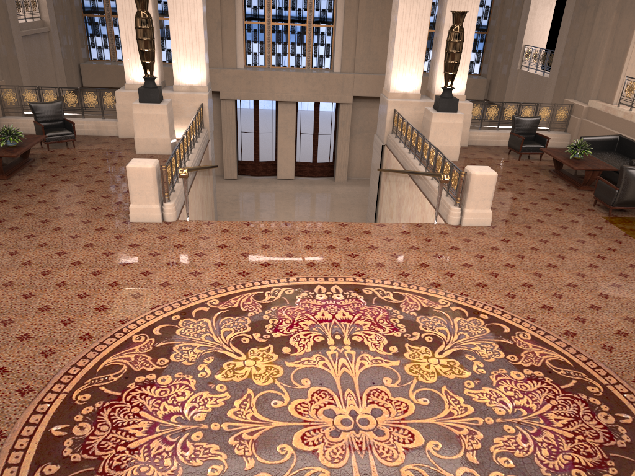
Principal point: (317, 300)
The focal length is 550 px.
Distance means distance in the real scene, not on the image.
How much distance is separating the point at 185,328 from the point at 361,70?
1538 centimetres

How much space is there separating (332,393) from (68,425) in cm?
210

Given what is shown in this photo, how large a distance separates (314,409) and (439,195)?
4.68 metres

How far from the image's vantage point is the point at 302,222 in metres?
8.09

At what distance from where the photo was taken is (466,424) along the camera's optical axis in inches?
173

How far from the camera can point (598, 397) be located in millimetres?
4768

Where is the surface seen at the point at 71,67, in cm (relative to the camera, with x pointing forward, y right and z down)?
(1683, -759, -719)

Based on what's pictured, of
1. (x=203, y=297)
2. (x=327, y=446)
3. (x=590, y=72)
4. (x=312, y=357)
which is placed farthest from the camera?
(x=590, y=72)

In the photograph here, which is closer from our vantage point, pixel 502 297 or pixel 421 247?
pixel 502 297

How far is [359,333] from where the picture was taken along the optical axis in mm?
5509

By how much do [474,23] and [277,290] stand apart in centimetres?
891

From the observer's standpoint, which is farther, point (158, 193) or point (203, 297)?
point (158, 193)

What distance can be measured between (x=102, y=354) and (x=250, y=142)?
51.1ft

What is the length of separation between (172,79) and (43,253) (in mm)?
12865

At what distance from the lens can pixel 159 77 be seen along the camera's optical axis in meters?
11.9

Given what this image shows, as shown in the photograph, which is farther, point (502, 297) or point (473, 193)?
point (473, 193)

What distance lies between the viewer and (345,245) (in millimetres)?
7413

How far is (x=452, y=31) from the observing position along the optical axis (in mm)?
10534

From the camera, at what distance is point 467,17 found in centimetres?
1167

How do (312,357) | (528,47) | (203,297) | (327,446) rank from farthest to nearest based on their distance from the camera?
(528,47), (203,297), (312,357), (327,446)

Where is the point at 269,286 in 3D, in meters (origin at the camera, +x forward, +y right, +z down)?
(6.31, -0.55, -0.17)

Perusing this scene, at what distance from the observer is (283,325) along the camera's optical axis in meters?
5.57

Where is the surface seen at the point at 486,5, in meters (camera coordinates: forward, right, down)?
(18.22, 5.64, -9.86)
